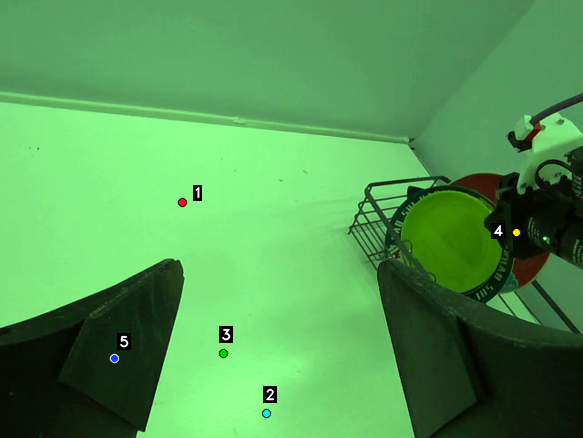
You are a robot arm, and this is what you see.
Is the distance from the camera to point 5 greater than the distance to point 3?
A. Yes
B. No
B. No

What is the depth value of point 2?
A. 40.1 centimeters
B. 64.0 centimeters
A. 40.1 centimeters

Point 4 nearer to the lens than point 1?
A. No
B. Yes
B. Yes

